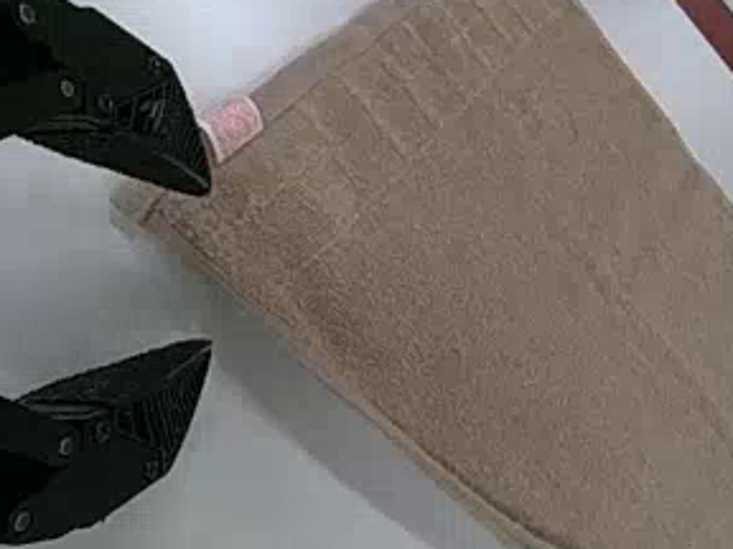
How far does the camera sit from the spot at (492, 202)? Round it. 29 cm
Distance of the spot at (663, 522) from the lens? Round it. 29 cm
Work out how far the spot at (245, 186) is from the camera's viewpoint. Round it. 23 cm
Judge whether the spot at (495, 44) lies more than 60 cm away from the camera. no
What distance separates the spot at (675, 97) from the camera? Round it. 41 cm
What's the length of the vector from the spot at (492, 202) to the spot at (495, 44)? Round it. 10 cm
